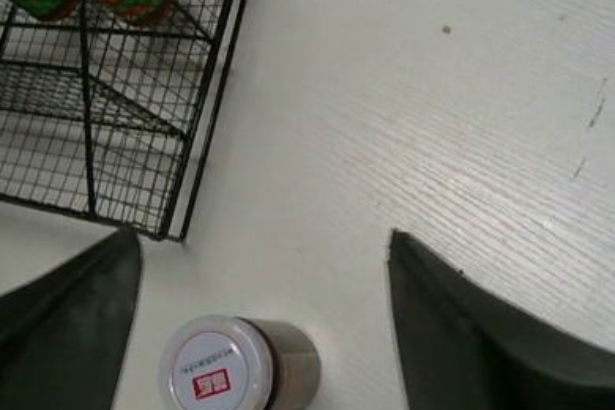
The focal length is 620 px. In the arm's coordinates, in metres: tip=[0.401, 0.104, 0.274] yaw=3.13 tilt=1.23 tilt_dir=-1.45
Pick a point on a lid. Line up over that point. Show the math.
Lid: pixel (218, 360)
Spot straight below the gripper: (420, 327)
Error right in the image ≈ -0.091 m
Error up in the image ≈ -0.022 m
Image right, in the arm's axes = (cos(yaw), sin(yaw)) = (cos(3.13), sin(3.13)) = (-1.000, 0.012)
Image up, in the arm's axes = (-sin(yaw), cos(yaw)) = (-0.012, -1.000)
Move = error right · image right + error up · image up = -0.091 · (-1.000, 0.012) + (-0.022) · (-0.012, -1.000) = (0.091, 0.021) m
Goal = tip + move = (0.401, 0.104) + (0.091, 0.021) = (0.492, 0.125) m
Distance to move = √(0.091² + 0.021²) = 0.093 m
Lined up before moving (within 0.02 m)? 0.093 ≥ 0.02, so no
